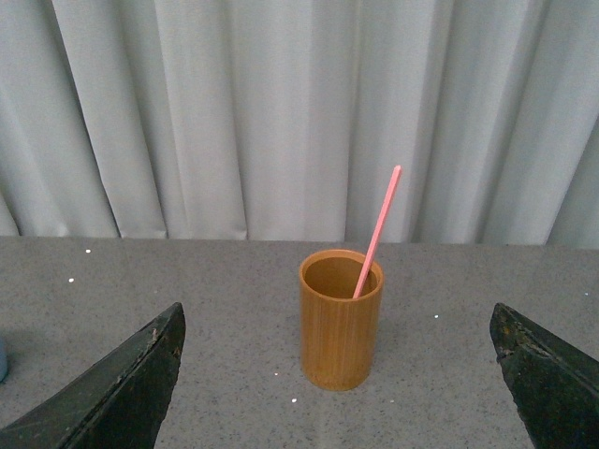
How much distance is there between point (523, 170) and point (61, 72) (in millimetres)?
726

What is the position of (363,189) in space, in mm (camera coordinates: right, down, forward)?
(110, -68, 640)

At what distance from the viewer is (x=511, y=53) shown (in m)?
0.497

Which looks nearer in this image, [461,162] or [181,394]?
[181,394]

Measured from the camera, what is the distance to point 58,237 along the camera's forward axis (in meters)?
0.660

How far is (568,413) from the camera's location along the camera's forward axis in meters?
0.074

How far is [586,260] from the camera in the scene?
0.600m

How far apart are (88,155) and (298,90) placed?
1.125 ft

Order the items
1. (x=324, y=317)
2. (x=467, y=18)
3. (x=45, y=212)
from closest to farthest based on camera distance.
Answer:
(x=324, y=317), (x=467, y=18), (x=45, y=212)

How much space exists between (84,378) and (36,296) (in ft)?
1.879

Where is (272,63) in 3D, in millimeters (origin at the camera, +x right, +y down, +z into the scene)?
(-37, -231, 516)

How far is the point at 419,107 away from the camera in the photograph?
1.750ft

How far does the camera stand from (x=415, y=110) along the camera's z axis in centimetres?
53.7

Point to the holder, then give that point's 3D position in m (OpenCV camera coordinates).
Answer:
(340, 328), at (0.038, 0.093, 0.348)

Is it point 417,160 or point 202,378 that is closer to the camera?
point 202,378

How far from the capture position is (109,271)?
576 mm

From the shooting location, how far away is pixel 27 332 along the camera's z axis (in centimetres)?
47.0

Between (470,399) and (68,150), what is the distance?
64.0cm
